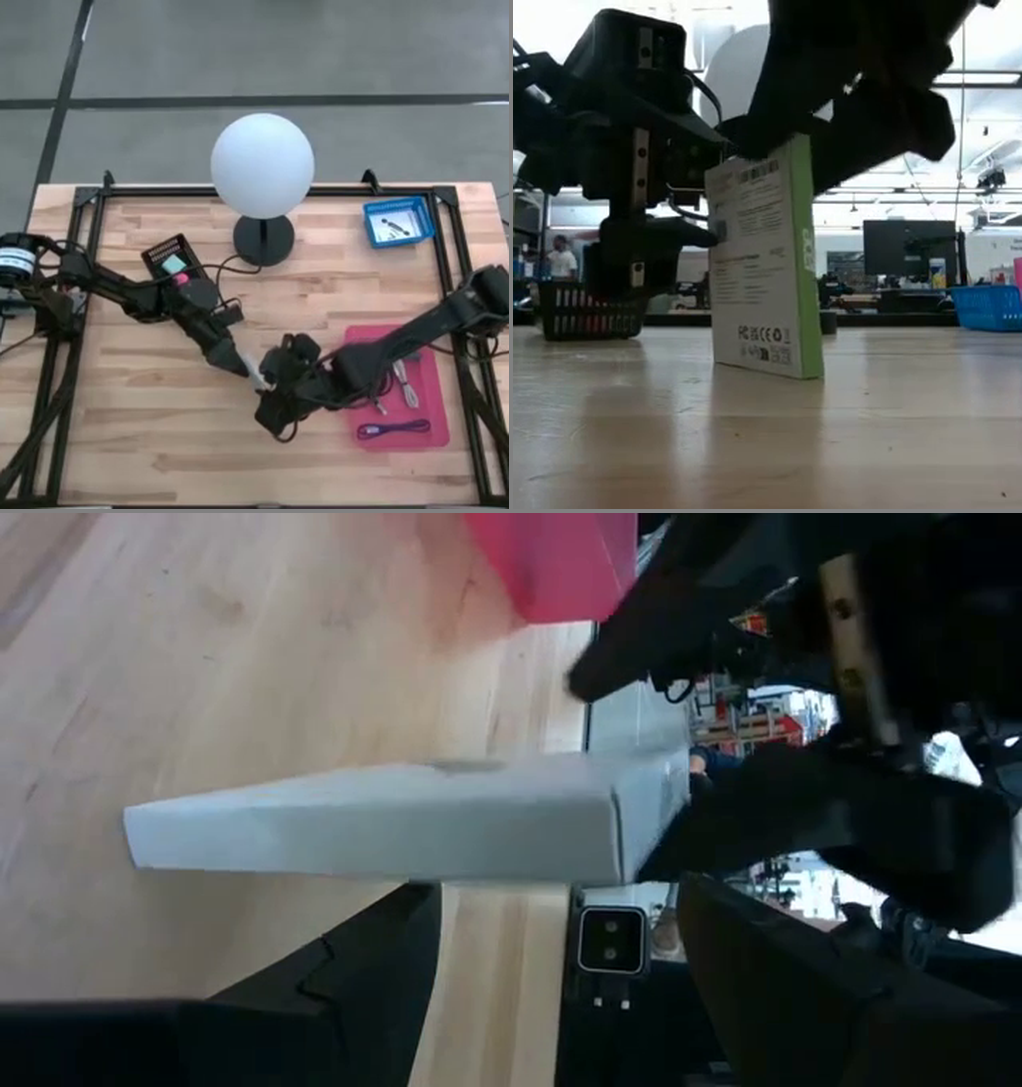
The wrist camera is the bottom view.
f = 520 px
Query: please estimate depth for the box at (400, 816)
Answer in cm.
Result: The box at (400, 816) sits about 8.4 cm away.
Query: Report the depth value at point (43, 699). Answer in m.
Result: Approximately 0.111 m.
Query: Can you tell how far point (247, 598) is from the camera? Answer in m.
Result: Roughly 0.159 m.
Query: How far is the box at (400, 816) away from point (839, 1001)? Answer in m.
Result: Estimated: 0.065 m.
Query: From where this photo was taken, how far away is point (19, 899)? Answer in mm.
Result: I'd estimate 105 mm.
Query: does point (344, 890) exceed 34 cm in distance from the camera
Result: no
